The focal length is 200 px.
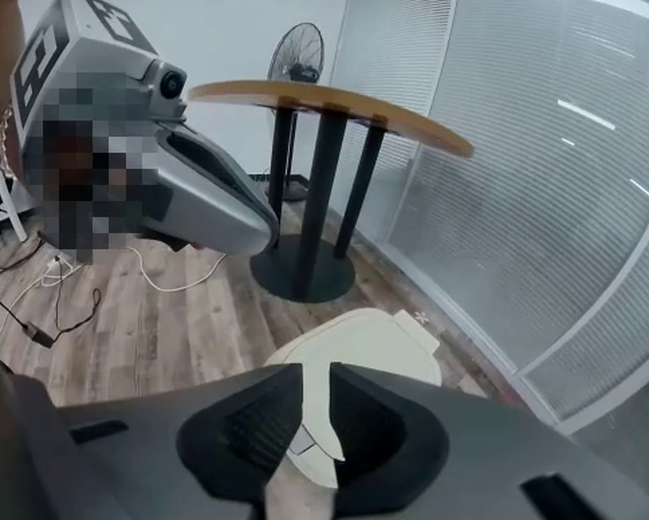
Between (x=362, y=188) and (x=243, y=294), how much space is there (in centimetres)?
70.1

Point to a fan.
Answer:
[301,55]

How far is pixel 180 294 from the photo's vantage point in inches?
27.71

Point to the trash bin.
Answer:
(364,343)

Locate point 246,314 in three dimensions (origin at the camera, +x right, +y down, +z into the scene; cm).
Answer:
(-29.6, 20.5, 72.1)

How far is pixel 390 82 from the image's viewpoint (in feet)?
3.200

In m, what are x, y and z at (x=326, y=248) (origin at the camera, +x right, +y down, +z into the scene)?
(0.012, -0.064, 1.139)

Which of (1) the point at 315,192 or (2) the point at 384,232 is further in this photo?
(2) the point at 384,232

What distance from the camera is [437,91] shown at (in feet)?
2.557

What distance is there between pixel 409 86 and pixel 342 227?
2.922ft

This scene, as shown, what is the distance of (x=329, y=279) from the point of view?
95.2 centimetres

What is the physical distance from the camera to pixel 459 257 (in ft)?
2.923

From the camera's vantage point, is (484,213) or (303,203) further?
(303,203)

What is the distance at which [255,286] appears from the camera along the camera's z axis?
2.730ft

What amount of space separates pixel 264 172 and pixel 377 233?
1.312 metres

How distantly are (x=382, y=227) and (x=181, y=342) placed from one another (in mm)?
1194

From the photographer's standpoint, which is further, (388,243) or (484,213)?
(388,243)

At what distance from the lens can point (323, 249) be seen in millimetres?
1127

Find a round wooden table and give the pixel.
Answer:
[331,111]

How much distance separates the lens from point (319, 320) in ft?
2.538
